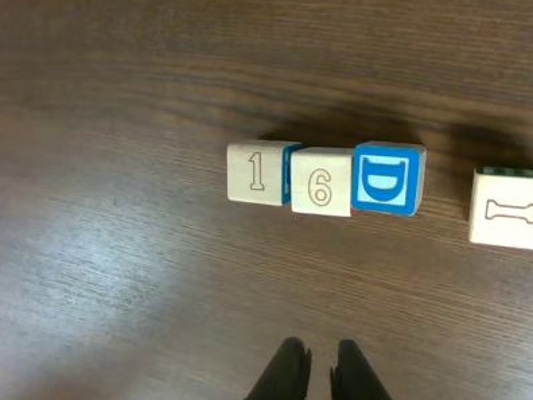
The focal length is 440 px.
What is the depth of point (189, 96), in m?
0.257
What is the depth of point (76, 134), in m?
0.290
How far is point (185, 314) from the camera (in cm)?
29.1
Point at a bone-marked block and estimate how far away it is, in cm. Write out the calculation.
Location: (512, 190)
Edge pixels: (505, 245), (514, 169)
Span in pixels = √((514 - 505)² + (245 - 169)²) = 77 px
True span ≈ 3.3 cm
Distance from the camera = focal length · true span / span in pixels = 440 · 3.3 / 77 = 18.9 cm
